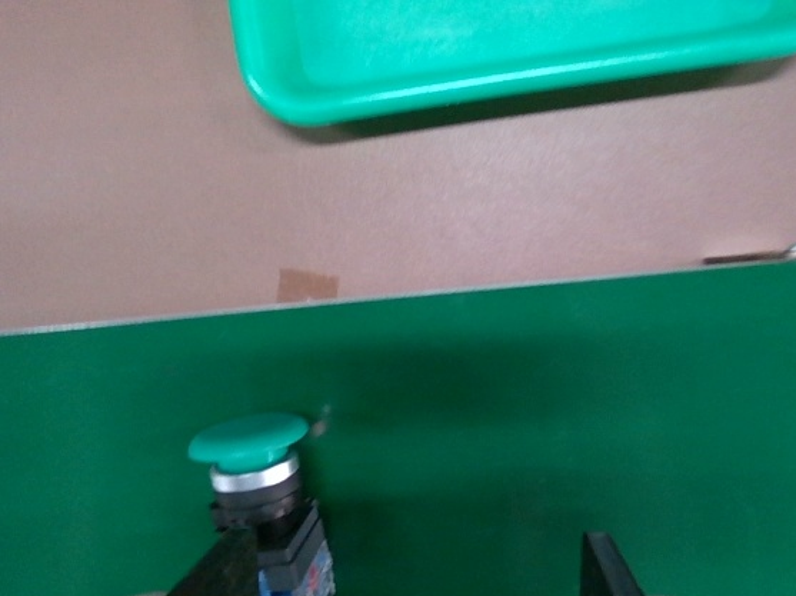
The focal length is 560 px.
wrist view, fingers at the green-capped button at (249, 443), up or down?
up
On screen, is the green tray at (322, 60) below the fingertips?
no
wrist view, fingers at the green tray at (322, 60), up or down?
up
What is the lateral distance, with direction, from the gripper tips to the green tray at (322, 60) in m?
left: 0.052 metres
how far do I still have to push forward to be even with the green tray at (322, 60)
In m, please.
0.109 metres
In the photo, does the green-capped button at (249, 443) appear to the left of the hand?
yes
